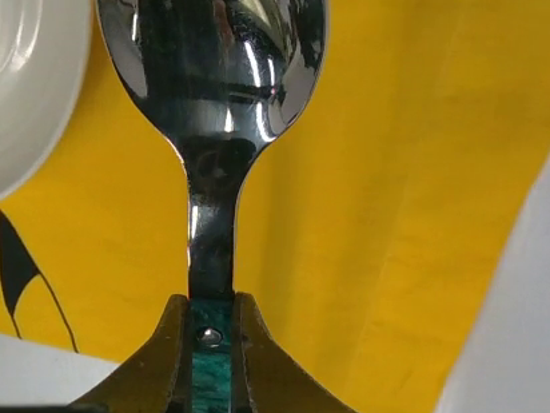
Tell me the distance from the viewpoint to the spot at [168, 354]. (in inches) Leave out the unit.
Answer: 3.8
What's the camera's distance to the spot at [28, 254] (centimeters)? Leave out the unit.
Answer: 24.5
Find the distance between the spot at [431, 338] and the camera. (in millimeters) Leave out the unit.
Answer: 233
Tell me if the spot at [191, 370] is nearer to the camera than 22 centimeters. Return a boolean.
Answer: True
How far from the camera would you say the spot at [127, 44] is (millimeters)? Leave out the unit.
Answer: 112
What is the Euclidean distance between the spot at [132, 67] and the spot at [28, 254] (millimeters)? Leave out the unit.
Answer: 168
